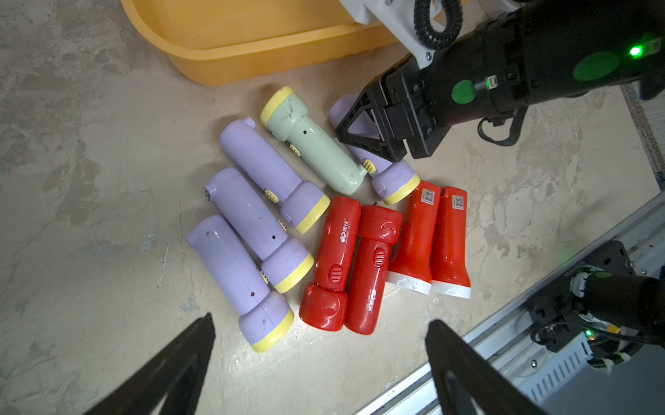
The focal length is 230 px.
Prompt: What depth does the camera see the yellow tray at, in cm? Number only.
Response: 26.2

Prompt: Grasp planning: width of the red flashlight located at (x=379, y=219), in cm? Number only.
Response: 3.3

Prompt: Q: distance between the yellow tray located at (x=250, y=26) and the red flashlight located at (x=379, y=219), in cm? Number only.
Response: 24.6

